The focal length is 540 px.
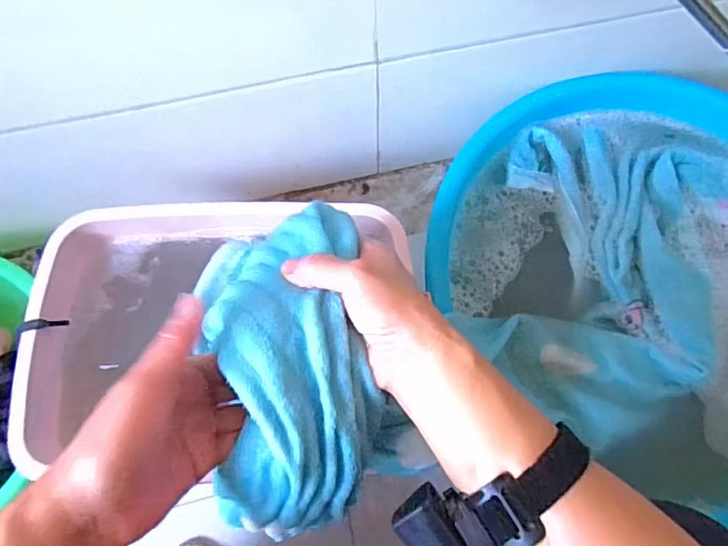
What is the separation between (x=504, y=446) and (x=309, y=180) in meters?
0.629

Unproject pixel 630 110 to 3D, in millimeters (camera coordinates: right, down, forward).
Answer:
(406, -247, 774)

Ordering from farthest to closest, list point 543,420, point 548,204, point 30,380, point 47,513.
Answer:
point 548,204
point 30,380
point 543,420
point 47,513

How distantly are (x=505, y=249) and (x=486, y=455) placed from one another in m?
0.458

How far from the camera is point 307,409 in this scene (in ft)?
1.071

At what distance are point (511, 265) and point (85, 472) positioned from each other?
0.558 metres

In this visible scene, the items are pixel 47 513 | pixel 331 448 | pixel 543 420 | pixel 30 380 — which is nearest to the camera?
pixel 47 513

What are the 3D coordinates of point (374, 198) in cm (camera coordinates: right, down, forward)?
(2.0, -12.5, 88.4)

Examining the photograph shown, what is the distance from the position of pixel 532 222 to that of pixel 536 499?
50.7cm

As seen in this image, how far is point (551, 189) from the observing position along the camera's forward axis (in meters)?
0.744

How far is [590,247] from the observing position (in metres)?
0.722

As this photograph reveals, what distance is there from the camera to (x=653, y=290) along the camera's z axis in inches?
27.51

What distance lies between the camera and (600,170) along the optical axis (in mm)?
745

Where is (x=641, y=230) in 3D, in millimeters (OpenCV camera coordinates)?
(388, -60, 725)

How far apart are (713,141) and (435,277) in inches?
18.67

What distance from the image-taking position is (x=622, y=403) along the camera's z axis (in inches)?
26.23

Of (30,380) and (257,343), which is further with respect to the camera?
(30,380)

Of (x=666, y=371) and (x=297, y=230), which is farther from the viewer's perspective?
(x=666, y=371)

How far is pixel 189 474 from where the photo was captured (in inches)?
13.46

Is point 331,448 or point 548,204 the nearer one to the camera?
point 331,448

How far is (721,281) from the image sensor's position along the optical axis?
2.286 ft

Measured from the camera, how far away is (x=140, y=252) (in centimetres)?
71.3

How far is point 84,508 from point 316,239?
0.650ft
